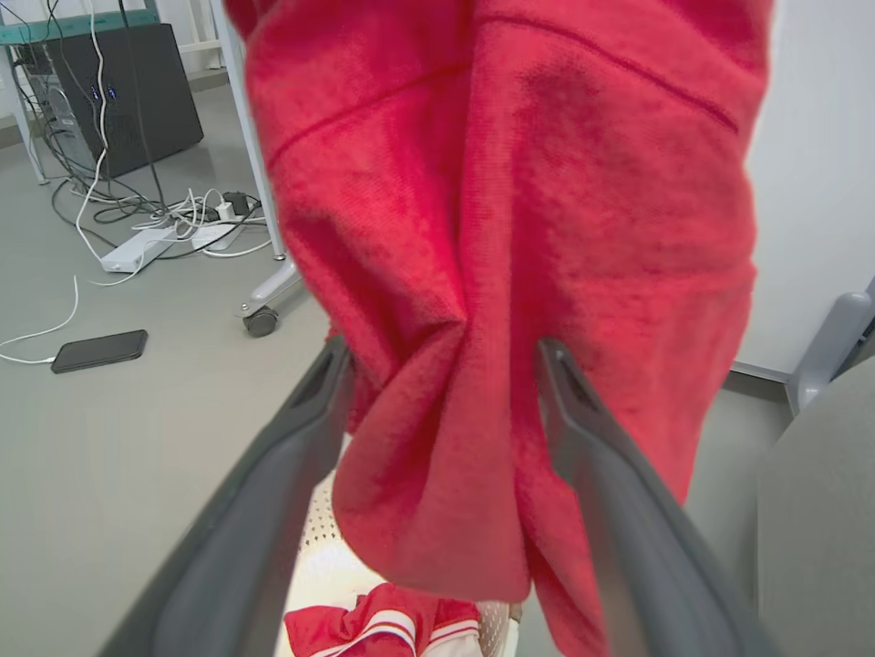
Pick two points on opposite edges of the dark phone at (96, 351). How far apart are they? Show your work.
Actual size ≈ 17.0 cm
Edges: (54, 360), (145, 342)
Size in pixels = sqrt((145 - 54)^2 + (360 - 342)^2) = 93 px
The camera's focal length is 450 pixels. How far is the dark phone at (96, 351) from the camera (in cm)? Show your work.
Depth = focal length * actual size / size in pixels = 450 * 17.0 / 93 = 82.3 cm
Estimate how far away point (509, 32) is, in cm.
8.6
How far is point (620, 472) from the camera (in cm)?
6.9
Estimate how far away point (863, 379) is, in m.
0.381
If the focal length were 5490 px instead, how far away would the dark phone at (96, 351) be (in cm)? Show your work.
Depth = focal length * actual size / size in pixels = 5490 * 17.0 / 93 = 1003.5 cm
